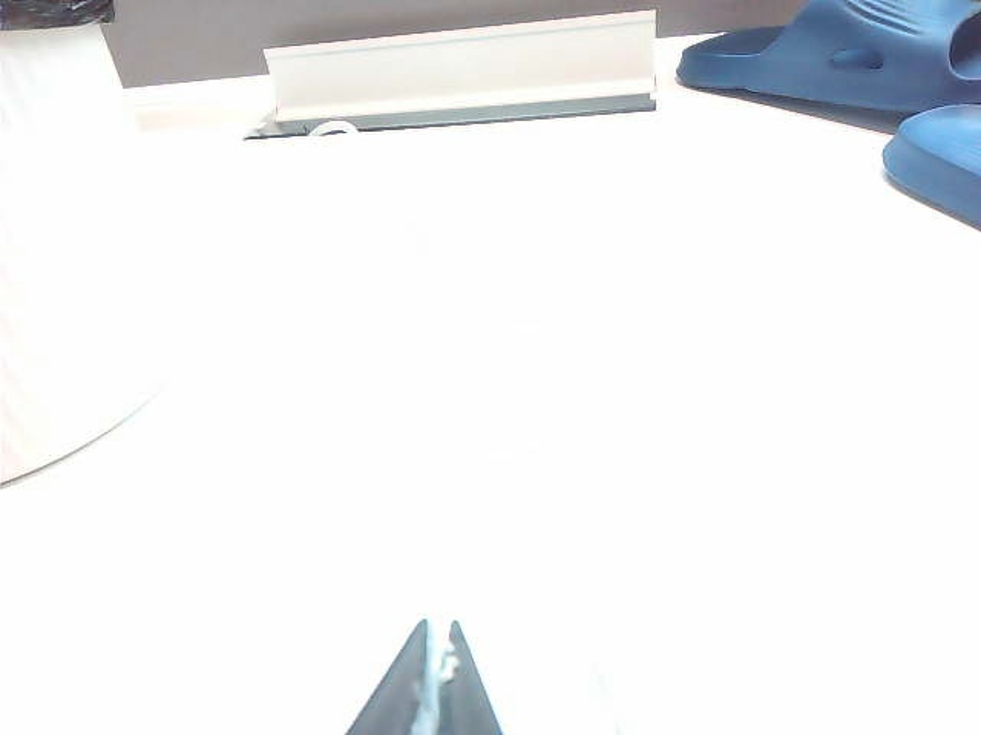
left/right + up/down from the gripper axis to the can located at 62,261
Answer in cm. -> Left 17 centimeters; down 3 centimeters
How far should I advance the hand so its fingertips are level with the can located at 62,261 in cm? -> ~20 centimeters
